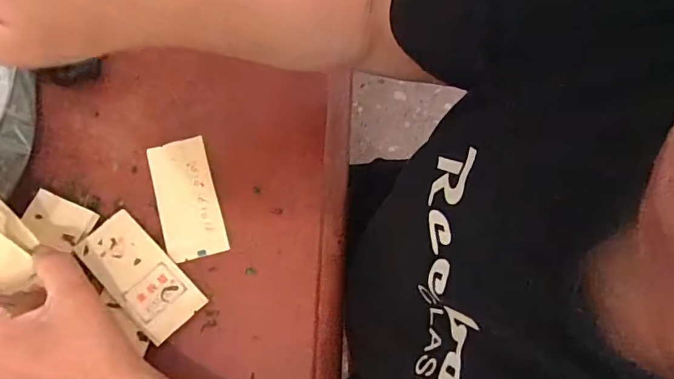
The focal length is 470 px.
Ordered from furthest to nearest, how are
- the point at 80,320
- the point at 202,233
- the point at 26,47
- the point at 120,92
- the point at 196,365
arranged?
the point at 120,92, the point at 202,233, the point at 196,365, the point at 80,320, the point at 26,47

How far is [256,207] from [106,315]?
165mm

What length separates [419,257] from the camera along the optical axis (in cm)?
44.1

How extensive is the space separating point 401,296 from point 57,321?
0.269 metres

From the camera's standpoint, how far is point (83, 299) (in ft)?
0.975

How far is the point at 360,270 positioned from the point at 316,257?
0.047 meters

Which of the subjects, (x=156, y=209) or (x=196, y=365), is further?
(x=156, y=209)

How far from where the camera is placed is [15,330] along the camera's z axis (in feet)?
0.926

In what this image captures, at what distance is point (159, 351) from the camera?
14.68 inches

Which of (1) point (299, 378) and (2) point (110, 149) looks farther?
(2) point (110, 149)

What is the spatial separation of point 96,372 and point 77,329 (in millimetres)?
29

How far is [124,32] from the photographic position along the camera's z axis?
0.939 feet

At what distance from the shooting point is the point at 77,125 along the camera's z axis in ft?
1.495

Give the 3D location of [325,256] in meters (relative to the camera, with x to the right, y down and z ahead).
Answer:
(-0.010, 0.061, 0.428)

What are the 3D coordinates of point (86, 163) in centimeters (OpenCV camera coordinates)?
(-23.6, -2.5, 44.4)

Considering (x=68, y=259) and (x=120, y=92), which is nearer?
(x=68, y=259)

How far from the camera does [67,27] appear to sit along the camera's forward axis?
0.868ft

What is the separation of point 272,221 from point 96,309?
170mm

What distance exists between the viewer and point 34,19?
25.3cm

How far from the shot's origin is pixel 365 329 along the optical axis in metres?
0.414

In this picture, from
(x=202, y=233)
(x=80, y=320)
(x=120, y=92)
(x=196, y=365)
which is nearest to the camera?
(x=80, y=320)

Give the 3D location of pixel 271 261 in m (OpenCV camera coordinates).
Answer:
(-0.059, 0.064, 0.421)

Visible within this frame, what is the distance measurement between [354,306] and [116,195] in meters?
0.240
